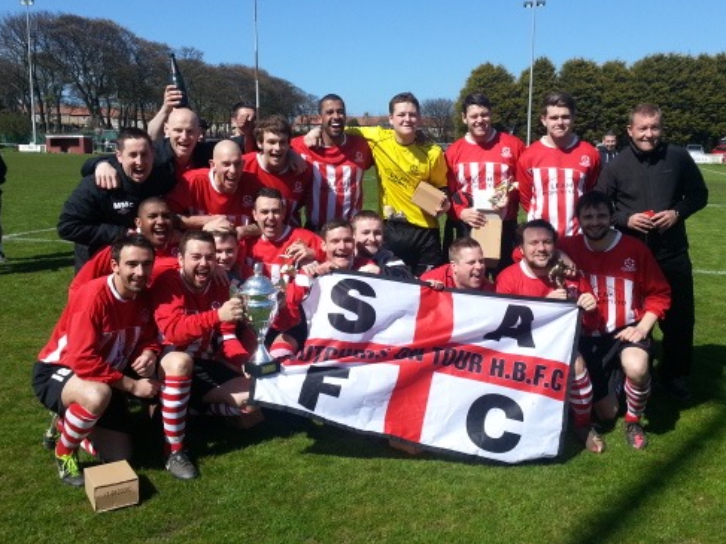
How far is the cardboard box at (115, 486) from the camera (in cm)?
378.7
